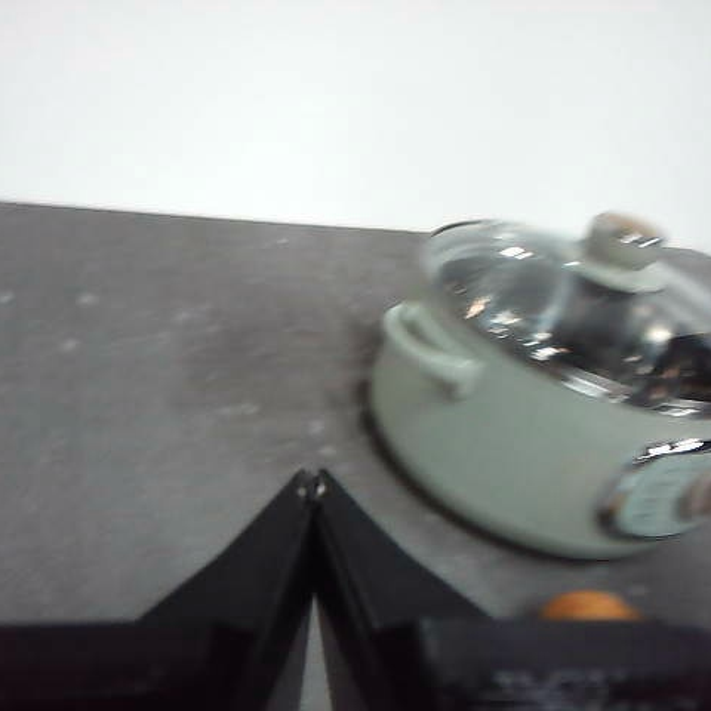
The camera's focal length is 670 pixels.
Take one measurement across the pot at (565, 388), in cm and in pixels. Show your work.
Actual size ≈ 21.5 cm
Edges: (518, 541), (624, 216)
Size in the image = √((624 − 518)² + (541 − 216)²) = 342 px
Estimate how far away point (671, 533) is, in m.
0.40
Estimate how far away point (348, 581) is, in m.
0.09
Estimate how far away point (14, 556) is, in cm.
36.1
